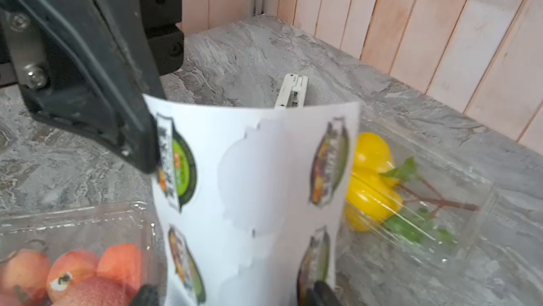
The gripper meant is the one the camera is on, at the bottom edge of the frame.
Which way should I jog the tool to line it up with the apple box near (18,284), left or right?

left

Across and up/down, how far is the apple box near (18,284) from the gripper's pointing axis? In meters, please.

left 0.168 metres / down 0.143 metres

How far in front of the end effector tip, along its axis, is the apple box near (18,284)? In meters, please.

approximately 0.115 metres

